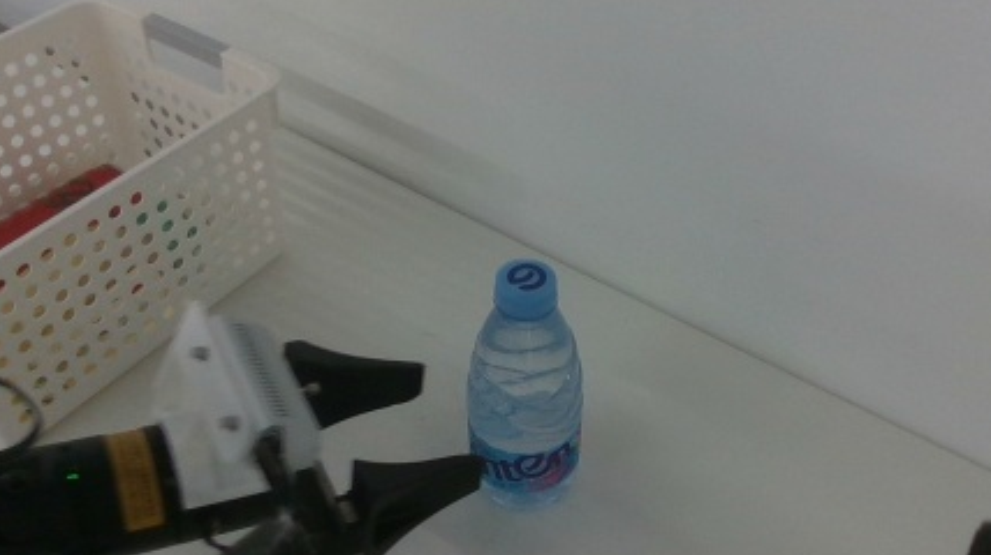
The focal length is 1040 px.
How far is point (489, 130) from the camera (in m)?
0.74
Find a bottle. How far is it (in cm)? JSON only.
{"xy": [526, 389], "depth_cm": 54.5}
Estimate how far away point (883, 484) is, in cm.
65.6
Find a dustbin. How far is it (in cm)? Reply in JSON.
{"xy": [188, 181], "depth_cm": 63.4}
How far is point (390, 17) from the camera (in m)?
0.73
